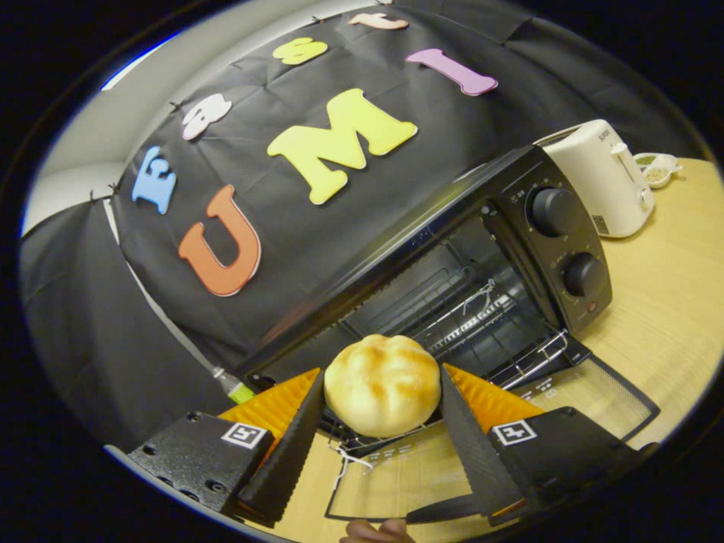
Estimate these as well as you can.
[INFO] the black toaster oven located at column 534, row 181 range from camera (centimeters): 11
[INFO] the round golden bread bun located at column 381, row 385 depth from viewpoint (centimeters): 11
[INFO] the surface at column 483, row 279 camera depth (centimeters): 30
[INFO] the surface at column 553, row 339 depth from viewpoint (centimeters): 15
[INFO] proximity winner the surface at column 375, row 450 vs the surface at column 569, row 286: surface at column 569, row 286
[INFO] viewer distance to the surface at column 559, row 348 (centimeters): 14
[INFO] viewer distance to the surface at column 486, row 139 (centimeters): 46
